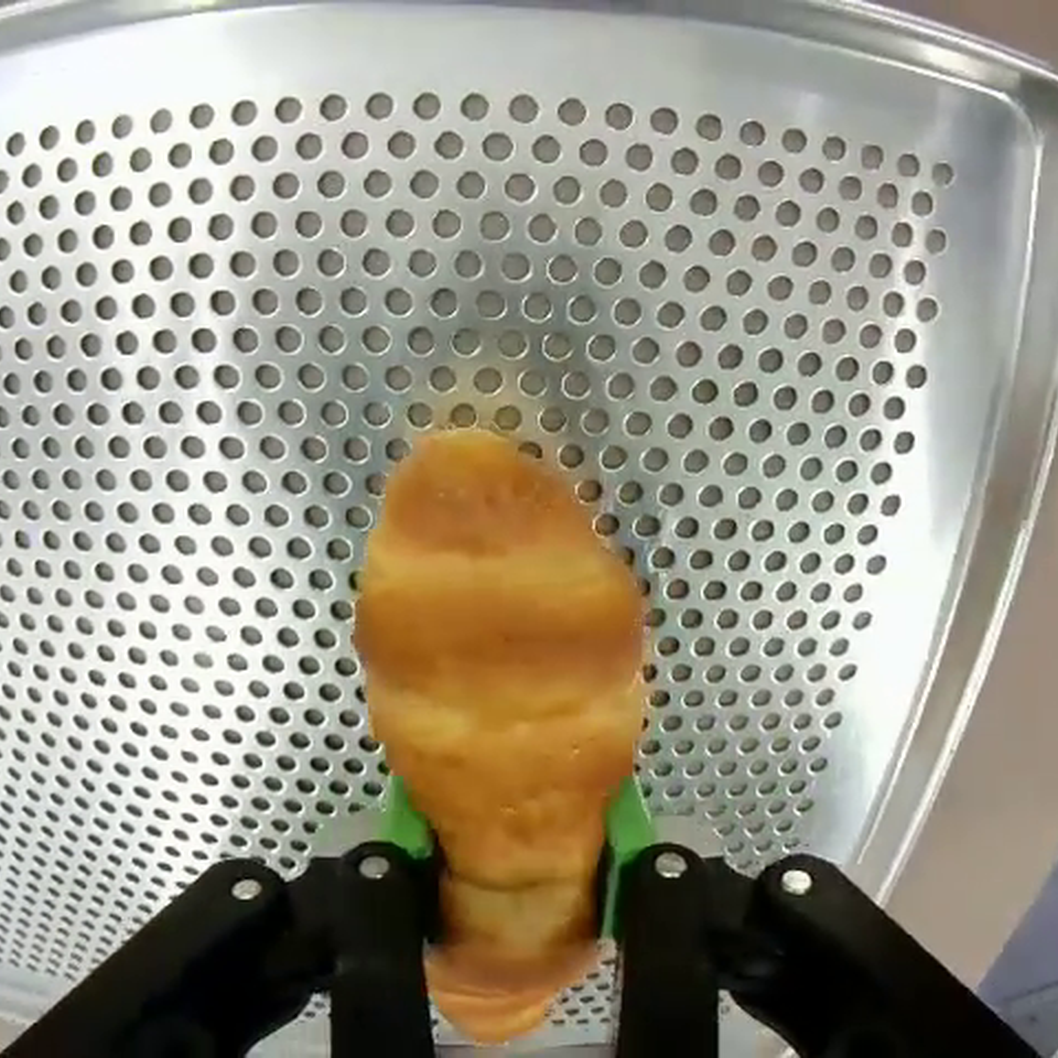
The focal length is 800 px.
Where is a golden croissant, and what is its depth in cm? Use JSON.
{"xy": [497, 638], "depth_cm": 10.5}
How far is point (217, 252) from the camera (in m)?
0.131
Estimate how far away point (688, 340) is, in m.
0.140
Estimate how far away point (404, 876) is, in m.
0.099
